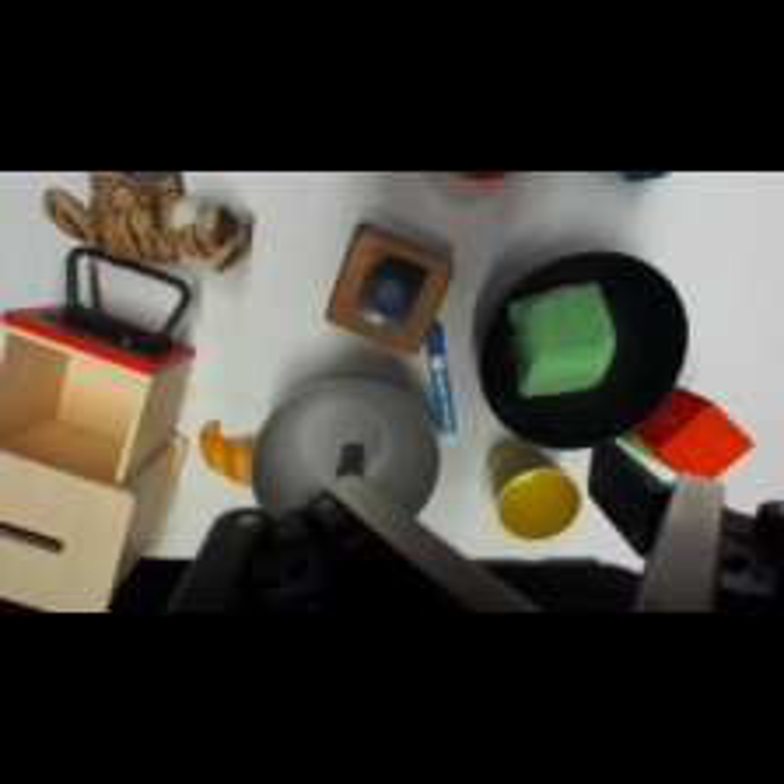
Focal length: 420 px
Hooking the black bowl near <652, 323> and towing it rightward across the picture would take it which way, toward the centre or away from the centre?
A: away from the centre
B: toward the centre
A
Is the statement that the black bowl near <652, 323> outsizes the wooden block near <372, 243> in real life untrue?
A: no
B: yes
A
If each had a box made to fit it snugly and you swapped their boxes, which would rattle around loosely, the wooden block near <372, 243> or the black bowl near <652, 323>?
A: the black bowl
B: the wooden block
B
